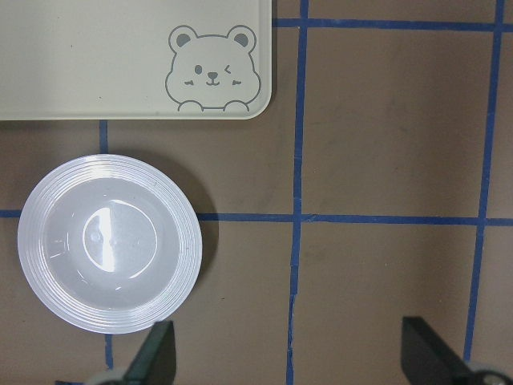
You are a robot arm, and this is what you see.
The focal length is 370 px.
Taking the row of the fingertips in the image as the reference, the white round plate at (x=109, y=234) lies above it.
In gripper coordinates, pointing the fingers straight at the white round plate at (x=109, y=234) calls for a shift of 20.2 centimetres to the left and 3.0 centimetres down.
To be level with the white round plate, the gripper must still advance 31.1 centimetres.
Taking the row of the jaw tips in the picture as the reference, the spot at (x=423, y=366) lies below it.
